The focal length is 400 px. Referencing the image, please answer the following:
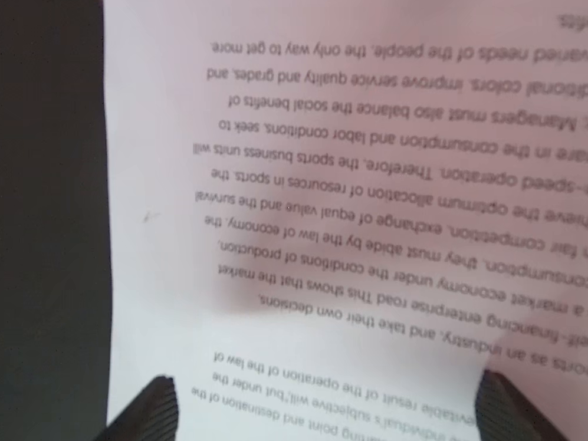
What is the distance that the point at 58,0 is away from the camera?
0.400 ft

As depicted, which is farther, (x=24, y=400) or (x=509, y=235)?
(x=24, y=400)

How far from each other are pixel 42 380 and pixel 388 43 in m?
0.165

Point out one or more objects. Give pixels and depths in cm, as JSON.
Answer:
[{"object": "white text-printed sheet", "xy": [452, 125], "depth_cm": 8.8}]

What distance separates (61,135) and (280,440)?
0.113 m

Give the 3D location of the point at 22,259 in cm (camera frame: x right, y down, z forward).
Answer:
(-9.7, 1.2, 15.3)

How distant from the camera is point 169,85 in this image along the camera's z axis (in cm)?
11.4

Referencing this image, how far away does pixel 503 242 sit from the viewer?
0.090 metres

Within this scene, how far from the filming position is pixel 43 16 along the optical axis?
0.125 m

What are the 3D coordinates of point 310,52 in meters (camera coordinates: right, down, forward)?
(0.004, -0.040, 0.096)

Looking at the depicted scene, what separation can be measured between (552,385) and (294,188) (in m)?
0.076

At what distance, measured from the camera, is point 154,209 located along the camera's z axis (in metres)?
0.126

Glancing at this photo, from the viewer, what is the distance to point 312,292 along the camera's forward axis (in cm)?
11.1

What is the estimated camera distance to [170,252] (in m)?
0.127

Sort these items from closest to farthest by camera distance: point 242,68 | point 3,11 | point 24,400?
point 242,68 < point 3,11 < point 24,400

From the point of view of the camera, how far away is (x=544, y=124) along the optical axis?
81 millimetres

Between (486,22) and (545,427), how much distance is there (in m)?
0.077
